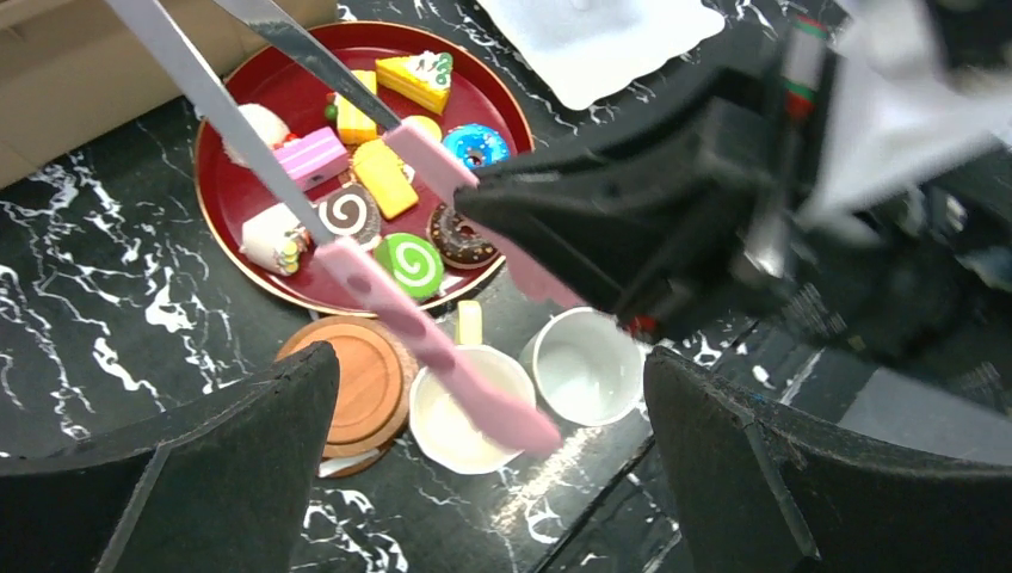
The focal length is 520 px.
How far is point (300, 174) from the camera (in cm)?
44.3
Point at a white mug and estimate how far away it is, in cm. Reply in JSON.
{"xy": [581, 357], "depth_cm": 41.1}
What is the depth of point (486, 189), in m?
0.195
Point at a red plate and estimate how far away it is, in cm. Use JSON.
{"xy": [269, 82], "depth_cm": 49.2}
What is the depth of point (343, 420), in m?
0.382
